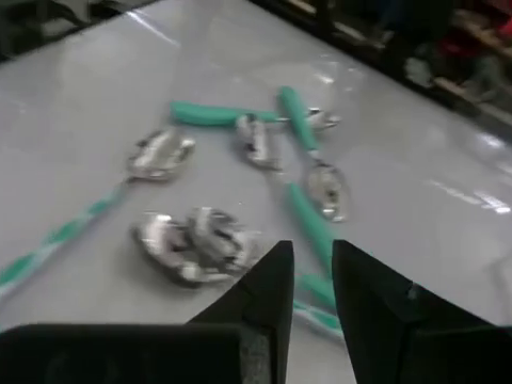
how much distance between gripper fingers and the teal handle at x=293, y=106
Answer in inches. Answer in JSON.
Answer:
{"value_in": 11.7}
